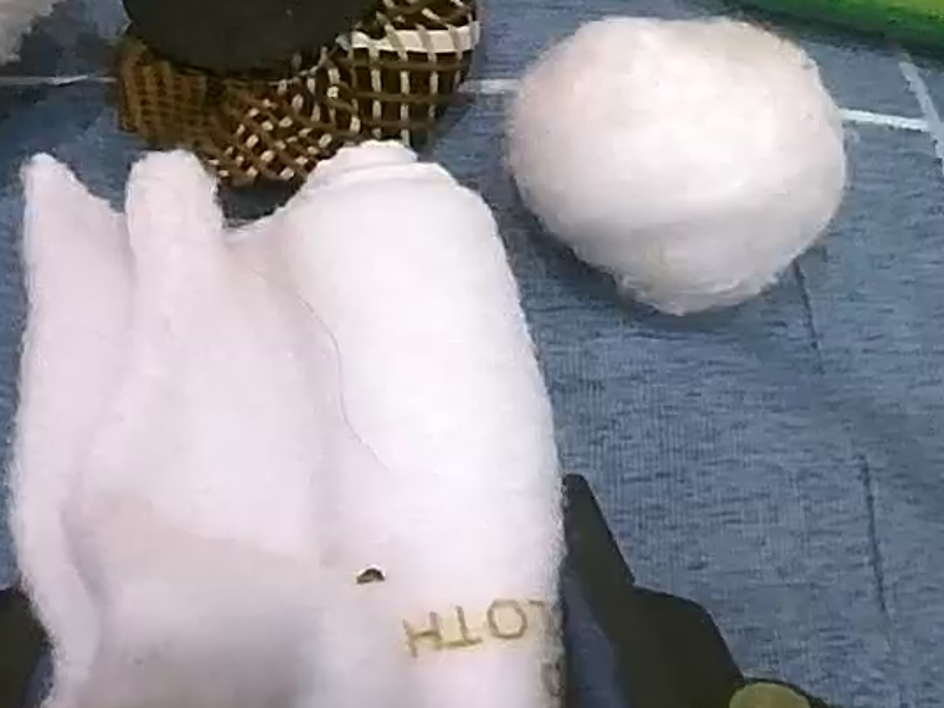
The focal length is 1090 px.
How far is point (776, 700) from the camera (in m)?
0.079
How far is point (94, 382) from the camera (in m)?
0.108
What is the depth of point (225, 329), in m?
0.112
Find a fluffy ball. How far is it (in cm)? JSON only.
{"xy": [677, 151], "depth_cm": 12.5}
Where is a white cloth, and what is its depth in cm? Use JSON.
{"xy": [287, 515], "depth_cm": 10.2}
